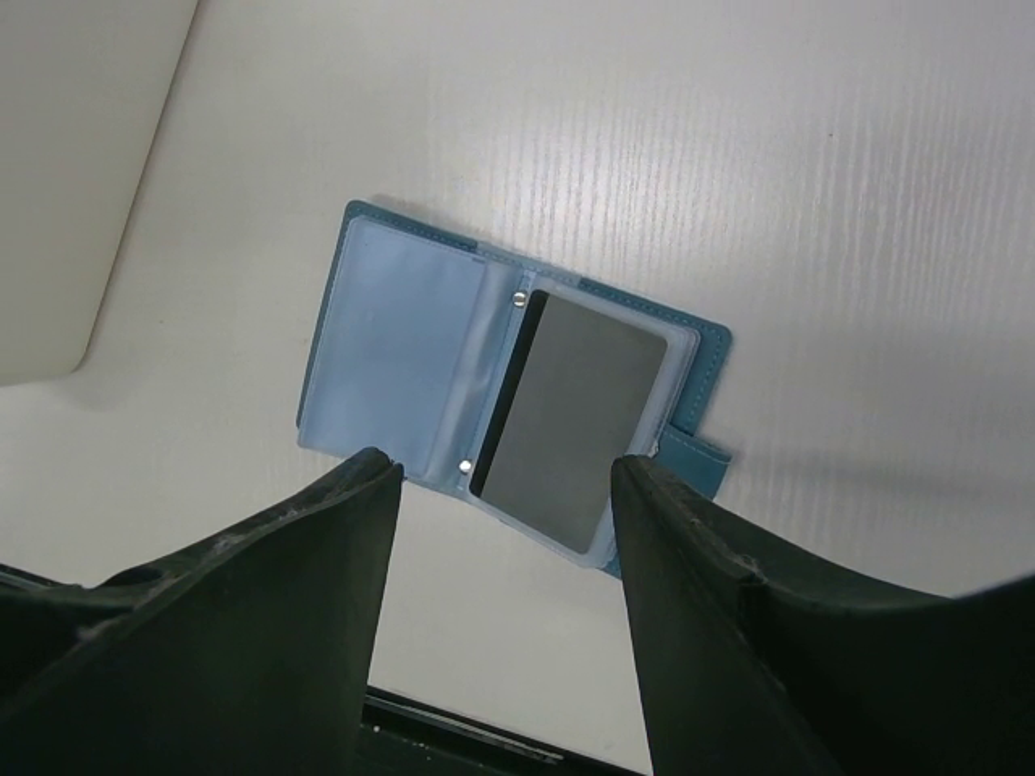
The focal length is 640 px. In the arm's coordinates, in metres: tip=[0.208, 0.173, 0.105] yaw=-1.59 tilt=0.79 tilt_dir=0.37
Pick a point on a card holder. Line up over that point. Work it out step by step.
Card holder: at (414, 354)
Spot straight below the gripper: (592, 402)
Offset right in the image ≈ -0.069 m
Offset up in the image ≈ 0.015 m
Image right, in the arm's axes = (cos(yaw), sin(yaw)) = (cos(-1.59), sin(-1.59)) = (-0.019, -1.000)
Image up, in the arm's axes = (-sin(yaw), cos(yaw)) = (1.000, -0.019)
Move = offset right × image right + offset up × image up = -0.069 × (-0.019, -1.000) + 0.015 × (1.000, -0.019) = (0.016, 0.069) m
Goal = tip + move = (0.208, 0.173) + (0.016, 0.069) = (0.224, 0.242) m
Distance to move = √(0.016² + 0.069²) = 0.071 m
Lined up to begin with (within 0.02 m)? 0.071 ≥ 0.02, so no
